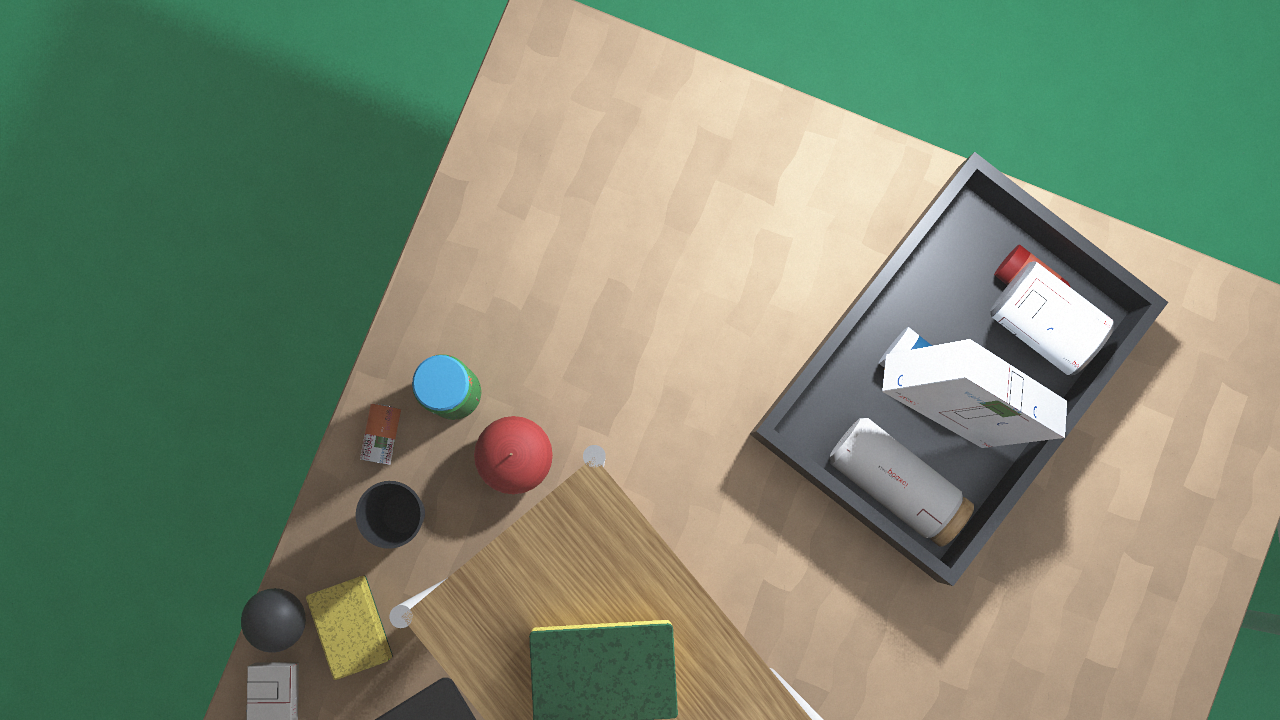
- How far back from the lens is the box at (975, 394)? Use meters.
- Along the camera's viewing axis, the box at (975, 394) is 1.48 meters out.
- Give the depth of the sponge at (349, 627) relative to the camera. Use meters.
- The camera is separated from the sponge at (349, 627) by 1.61 meters.
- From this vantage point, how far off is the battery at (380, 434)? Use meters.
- In camera coordinates, the battery at (380, 434) has a depth of 1.63 meters.
